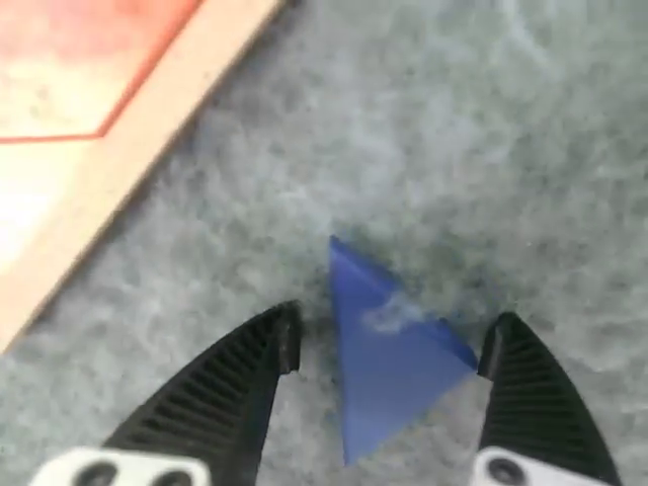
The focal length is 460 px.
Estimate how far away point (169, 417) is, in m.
0.09
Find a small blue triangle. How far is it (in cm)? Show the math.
Pixel: (403, 358)
Opposite edges: (338, 350), (461, 341)
Apparent span = √((461 − 338)² + (350 − 341)²) = 123 px
Actual span ≈ 3.1 cm
Distance from the camera = focal length × actual span / apparent span = 460 × 3.1 / 123 = 11.6 cm
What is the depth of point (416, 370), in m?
0.12
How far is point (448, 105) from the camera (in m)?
0.10
